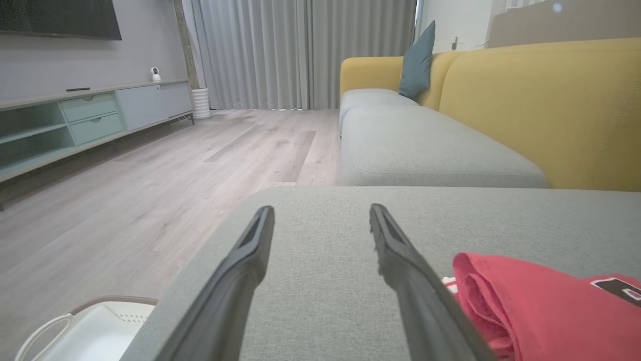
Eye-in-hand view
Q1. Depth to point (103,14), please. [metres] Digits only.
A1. 1.96

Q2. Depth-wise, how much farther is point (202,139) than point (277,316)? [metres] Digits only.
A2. 2.08

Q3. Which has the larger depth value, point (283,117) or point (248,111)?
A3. point (248,111)

